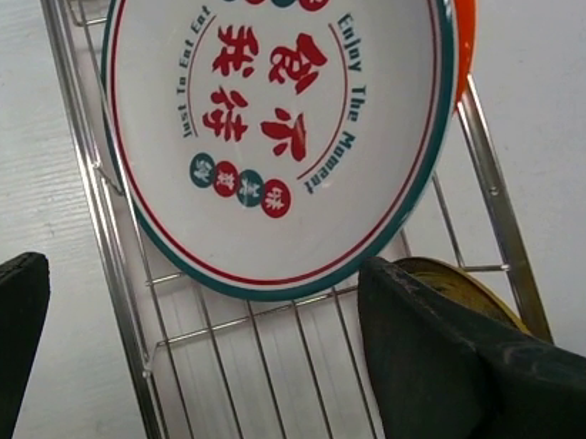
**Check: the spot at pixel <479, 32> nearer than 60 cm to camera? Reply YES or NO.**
YES

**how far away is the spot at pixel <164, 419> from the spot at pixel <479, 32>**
about 353 mm

